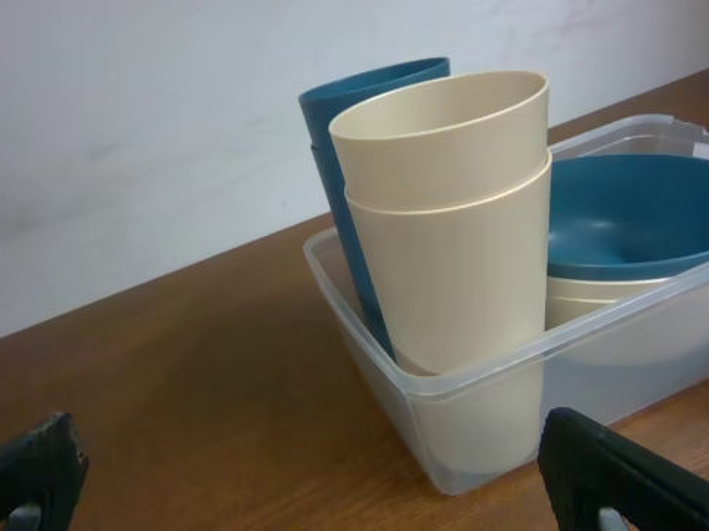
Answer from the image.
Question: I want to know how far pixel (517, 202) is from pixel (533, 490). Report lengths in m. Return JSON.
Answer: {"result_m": 0.171}

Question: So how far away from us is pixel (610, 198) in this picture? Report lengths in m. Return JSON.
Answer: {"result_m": 0.391}

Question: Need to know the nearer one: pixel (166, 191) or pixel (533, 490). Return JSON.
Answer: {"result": "pixel (533, 490)"}

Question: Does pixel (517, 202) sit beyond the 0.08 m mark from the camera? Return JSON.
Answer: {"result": true}

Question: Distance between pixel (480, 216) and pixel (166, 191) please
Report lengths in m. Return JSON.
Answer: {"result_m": 0.481}

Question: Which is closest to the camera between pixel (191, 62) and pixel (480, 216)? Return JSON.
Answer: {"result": "pixel (480, 216)"}

